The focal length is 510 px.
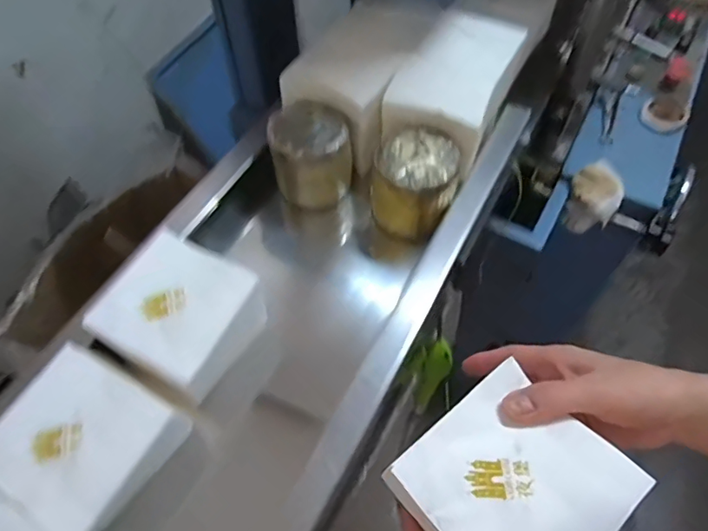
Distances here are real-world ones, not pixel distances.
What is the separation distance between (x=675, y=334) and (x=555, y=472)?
1.562 meters

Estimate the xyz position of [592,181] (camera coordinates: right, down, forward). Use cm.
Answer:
(38.1, -13.4, 82.1)

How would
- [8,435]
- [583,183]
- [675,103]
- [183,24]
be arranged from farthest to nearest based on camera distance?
[183,24] → [675,103] → [583,183] → [8,435]

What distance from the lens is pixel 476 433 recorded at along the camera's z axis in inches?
13.39

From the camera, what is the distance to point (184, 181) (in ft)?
3.058

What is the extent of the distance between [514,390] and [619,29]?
0.989m

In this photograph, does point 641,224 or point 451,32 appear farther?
point 641,224

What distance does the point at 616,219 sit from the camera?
845 mm

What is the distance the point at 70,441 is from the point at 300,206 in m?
0.361

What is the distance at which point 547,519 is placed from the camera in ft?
1.009

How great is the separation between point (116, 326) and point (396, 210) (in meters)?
0.312

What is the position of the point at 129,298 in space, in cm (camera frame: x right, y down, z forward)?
(-20.7, 3.0, 46.9)

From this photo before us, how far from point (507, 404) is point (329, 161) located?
33.5 cm

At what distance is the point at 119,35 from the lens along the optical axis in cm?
122.6

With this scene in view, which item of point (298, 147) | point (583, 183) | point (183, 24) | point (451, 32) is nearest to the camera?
point (298, 147)

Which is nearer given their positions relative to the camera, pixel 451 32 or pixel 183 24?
pixel 451 32

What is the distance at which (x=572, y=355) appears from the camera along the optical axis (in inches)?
15.01

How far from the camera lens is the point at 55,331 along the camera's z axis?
766mm

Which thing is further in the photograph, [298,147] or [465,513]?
[298,147]

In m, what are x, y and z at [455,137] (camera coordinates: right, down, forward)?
(0.113, -0.142, 0.569)

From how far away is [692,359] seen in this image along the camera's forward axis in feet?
5.313

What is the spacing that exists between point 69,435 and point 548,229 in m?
0.686

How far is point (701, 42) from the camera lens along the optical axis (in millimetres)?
1086
